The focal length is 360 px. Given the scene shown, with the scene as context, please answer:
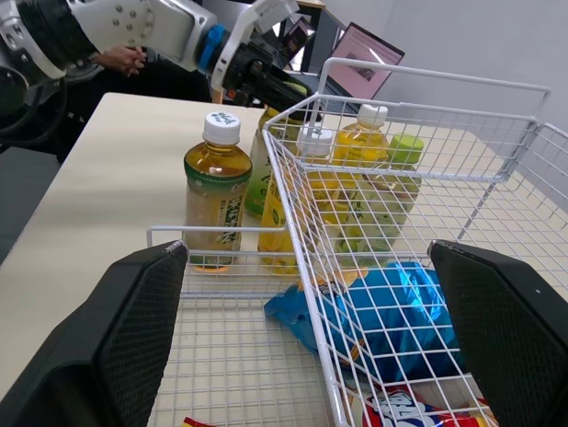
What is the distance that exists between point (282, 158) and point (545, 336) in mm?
185

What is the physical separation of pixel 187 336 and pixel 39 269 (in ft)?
0.514

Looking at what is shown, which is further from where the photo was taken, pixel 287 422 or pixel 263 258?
pixel 263 258

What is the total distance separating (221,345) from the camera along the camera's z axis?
0.959 ft

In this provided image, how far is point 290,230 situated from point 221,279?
216 millimetres

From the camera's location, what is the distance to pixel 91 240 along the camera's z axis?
14.36 inches

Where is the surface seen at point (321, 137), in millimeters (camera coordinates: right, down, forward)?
(31, -62, 296)

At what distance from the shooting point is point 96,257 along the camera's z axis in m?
0.350

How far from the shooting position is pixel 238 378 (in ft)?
0.893

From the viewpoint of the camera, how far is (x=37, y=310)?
29.4 cm

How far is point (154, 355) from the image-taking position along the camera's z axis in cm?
7.6

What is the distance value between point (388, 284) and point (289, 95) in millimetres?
213

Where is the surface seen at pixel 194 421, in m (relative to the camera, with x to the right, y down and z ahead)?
(-0.059, 0.138, 0.235)

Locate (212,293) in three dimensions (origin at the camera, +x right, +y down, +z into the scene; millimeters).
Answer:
(-67, 75, 338)

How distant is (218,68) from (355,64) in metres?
0.167

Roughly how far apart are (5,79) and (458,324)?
0.370 m

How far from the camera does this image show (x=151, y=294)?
73 mm

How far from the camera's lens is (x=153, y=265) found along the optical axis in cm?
7.5

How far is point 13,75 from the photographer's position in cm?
29.9

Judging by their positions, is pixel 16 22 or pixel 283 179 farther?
pixel 16 22

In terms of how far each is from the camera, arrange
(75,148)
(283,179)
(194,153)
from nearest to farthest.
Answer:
(283,179), (194,153), (75,148)

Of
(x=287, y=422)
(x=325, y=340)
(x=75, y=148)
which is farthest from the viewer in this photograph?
(x=75, y=148)

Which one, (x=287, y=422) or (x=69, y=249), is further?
(x=69, y=249)
